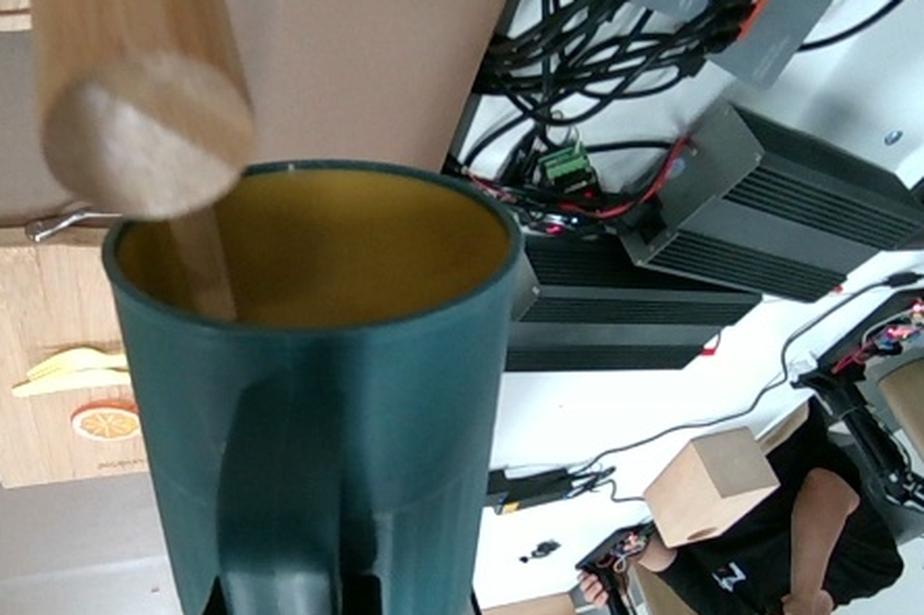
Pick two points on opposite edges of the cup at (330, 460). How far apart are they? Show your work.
Actual size ≈ 6.7 cm
Edges: (158, 498), (492, 425)
Size in pixels = sqrt((492 - 158)^2 + (498 - 425)^2) = 342 px
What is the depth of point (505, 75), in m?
0.483
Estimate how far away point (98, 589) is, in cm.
104.7
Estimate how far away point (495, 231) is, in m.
0.157
